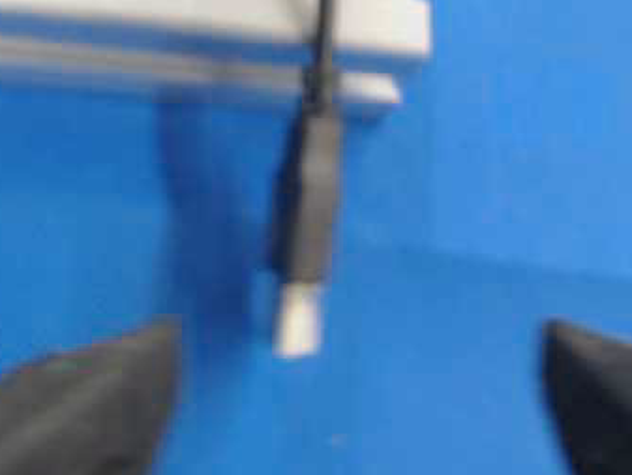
What's the distance to the plug at pixel x=304, y=258 from the camera position? Use cm. Just the number.
=> 19.4
Looking at this photo, what's the depth of pixel x=173, y=87? Use cm. Just the number.
=> 21.8
Let me know the depth of pixel x=186, y=286. Use cm. Just the number.
=> 21.4
Give the depth of pixel x=107, y=74 relative to the camera. Use cm. Just the number.
=> 21.3
Depth to pixel x=306, y=286, please. Use cm. Just the number.
=> 20.0
Which object, pixel x=466, y=2 or pixel x=62, y=329, has more distance to the camera?
=> pixel x=466, y=2
